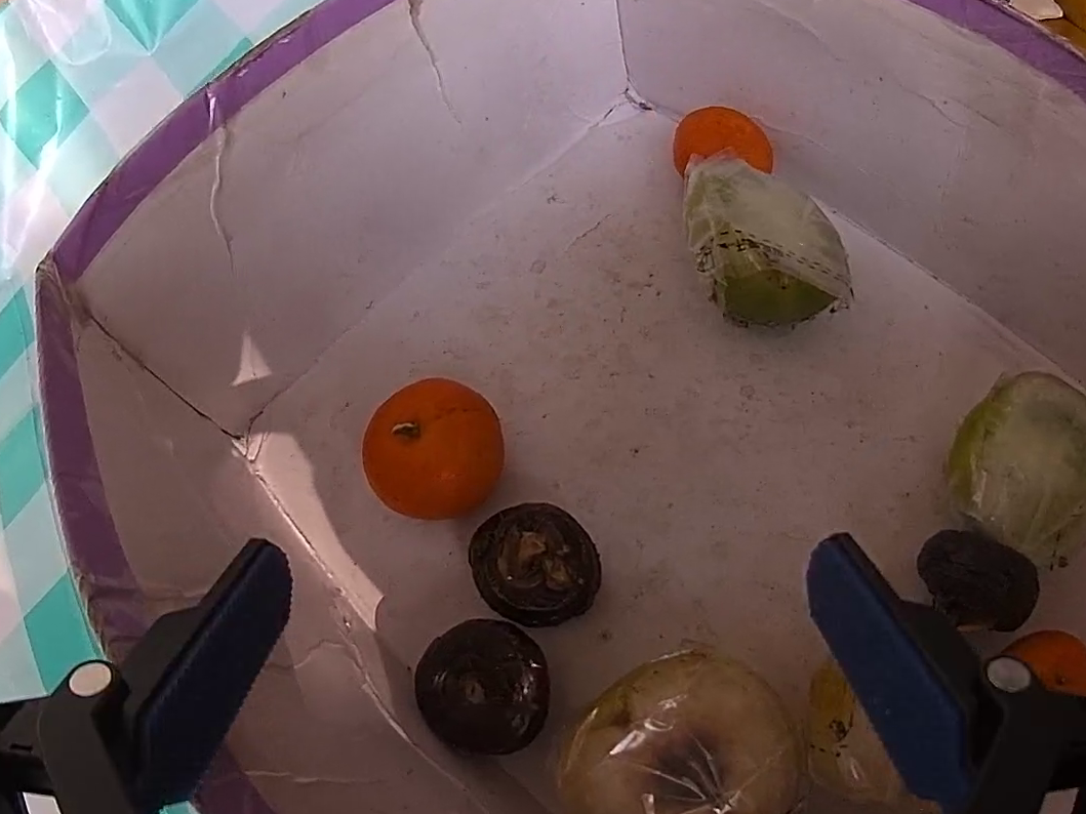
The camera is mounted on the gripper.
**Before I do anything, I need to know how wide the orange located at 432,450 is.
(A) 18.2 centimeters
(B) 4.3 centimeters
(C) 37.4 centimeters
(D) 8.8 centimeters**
(B) 4.3 centimeters

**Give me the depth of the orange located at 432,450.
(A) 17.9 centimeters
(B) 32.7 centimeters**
(A) 17.9 centimeters

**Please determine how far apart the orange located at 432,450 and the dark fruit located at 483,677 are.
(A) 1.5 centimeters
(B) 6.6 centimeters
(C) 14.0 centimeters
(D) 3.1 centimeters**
(B) 6.6 centimeters

